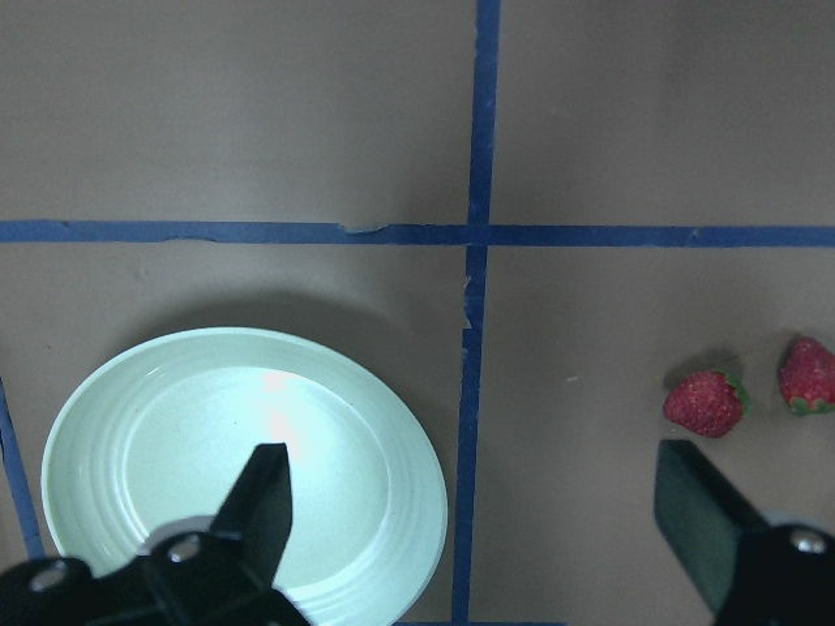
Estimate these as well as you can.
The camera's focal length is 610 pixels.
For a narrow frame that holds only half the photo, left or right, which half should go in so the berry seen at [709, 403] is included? right
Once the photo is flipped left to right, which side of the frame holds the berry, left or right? left
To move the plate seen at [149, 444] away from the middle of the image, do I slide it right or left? left
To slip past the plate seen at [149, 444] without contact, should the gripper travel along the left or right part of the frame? right
